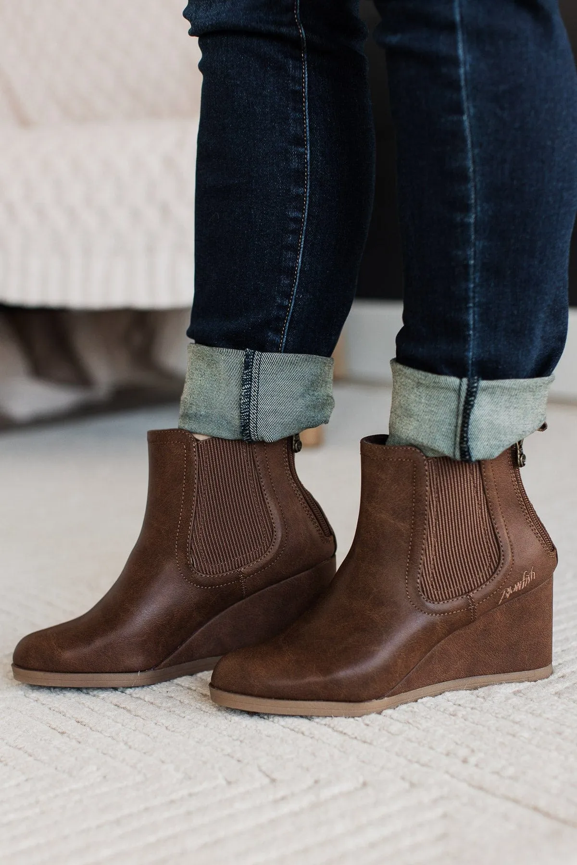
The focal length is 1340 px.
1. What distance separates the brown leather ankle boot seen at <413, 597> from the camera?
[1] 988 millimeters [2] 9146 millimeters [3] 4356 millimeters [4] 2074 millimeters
[1] 988 millimeters
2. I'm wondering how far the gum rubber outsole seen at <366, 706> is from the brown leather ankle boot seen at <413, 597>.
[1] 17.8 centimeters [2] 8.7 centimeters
[2] 8.7 centimeters
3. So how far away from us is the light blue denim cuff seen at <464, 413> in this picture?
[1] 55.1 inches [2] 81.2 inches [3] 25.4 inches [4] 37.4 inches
[4] 37.4 inches
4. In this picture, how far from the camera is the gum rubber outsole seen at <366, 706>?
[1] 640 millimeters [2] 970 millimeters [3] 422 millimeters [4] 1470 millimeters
[2] 970 millimeters
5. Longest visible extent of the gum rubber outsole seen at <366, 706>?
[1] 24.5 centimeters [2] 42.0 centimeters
[1] 24.5 centimeters
